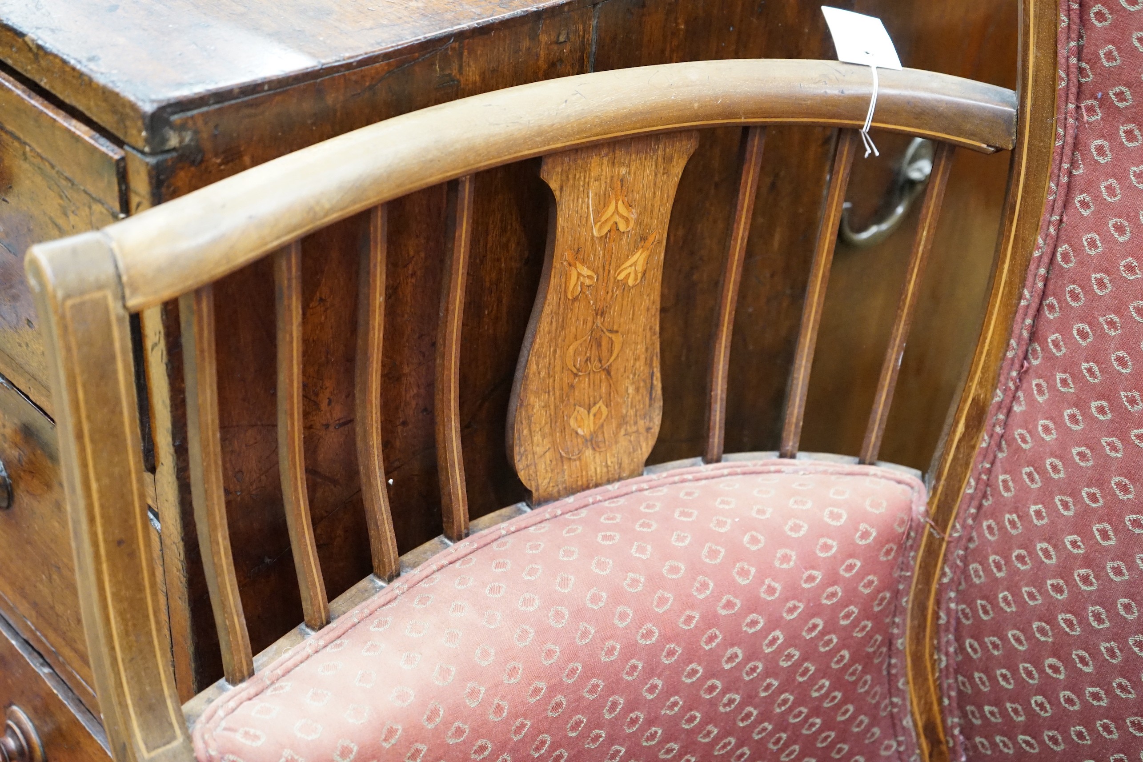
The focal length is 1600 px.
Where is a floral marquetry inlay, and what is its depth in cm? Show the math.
Pixel: (598, 318)
Endpoints: (560, 496), (629, 139)
Size in pixels = √((629 - 560)² + (496 - 139)²) = 364 px
True size ≈ 16.7 cm
Depth = focal length × true size / size in pixels = 1600 × 16.7 / 364 = 73.4 cm
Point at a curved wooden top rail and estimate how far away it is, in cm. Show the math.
Pixel: (520, 135)
Endpoints: (109, 231), (1014, 94)
Size in pixels = √((1014 - 109)² + (231 - 94)²) = 915 px
True size ≈ 36.8 cm
Depth = focal length × true size / size in pixels = 1600 × 36.8 / 915 = 64.3 cm
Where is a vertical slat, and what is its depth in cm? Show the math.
Pixel: (213, 481)
Endpoints: (192, 293), (233, 683)
Size in pixels = √((233 - 192)² + (683 - 293)²) = 392 px
True size ≈ 15.1 cm
Depth = focal length × true size / size in pixels = 1600 × 15.1 / 392 = 61.6 cm
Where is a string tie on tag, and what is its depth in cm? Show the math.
Pixel: (870, 119)
Endpoints: (868, 158), (873, 64)
Size in pixels = √((873 - 868)² + (158 - 64)²) = 94 px
True size ≈ 4.3 cm
Depth = focal length × true size / size in pixels = 1600 × 4.3 / 94 = 73.2 cm
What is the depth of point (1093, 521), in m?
0.736
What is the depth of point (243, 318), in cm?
68.1
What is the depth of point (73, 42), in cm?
64.9
